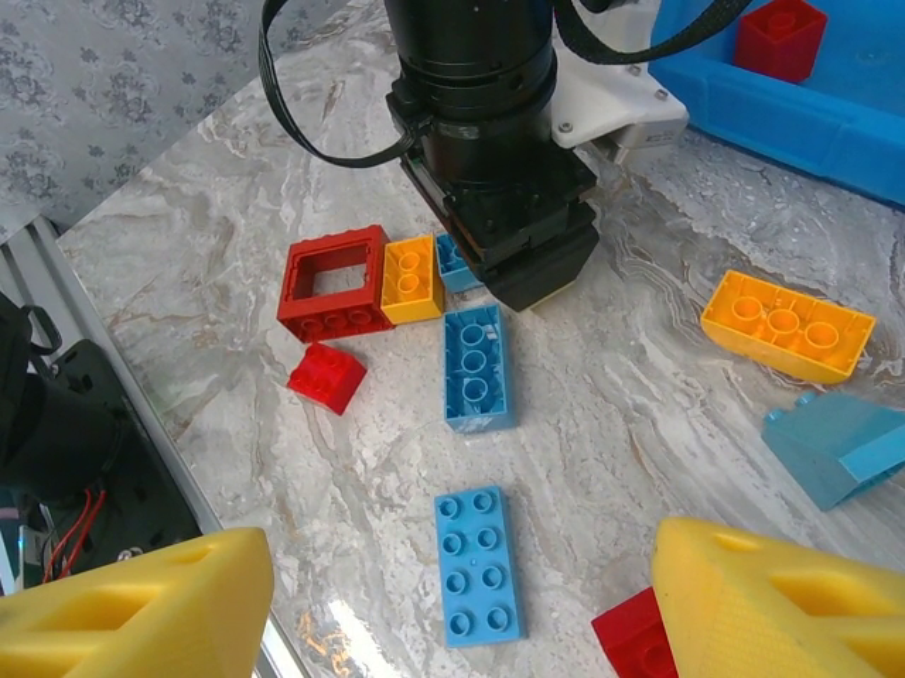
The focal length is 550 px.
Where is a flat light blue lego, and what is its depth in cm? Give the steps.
Location: (477, 565)
Edges: (468, 490), (487, 643)
Size in the image = √((487 - 468)² + (643 - 490)²) = 154 px
Actual size ≈ 6.3 cm
Distance from the camera = focal length · actual size / size in the image = 550 · 6.3 / 154 = 22.5 cm
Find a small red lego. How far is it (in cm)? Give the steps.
Location: (328, 377)
Edges: (300, 361), (355, 390)
Size in the image = √((355 - 300)² + (390 - 361)²) = 62 px
Actual size ≈ 3.6 cm
Distance from the camera = focal length · actual size / size in the image = 550 · 3.6 / 62 = 31.9 cm
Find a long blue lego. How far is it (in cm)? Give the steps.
Location: (477, 365)
Edges: (471, 308), (481, 430)
Size in the image = √((481 - 471)² + (430 - 308)²) = 122 px
Actual size ≈ 6.7 cm
Distance from the camera = focal length · actual size / size in the image = 550 · 6.7 / 122 = 30.2 cm
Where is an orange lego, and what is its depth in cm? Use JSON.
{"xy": [784, 325], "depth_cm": 24.8}
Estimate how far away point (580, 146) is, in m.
0.365
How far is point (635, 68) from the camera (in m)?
0.237
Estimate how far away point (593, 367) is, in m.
0.288
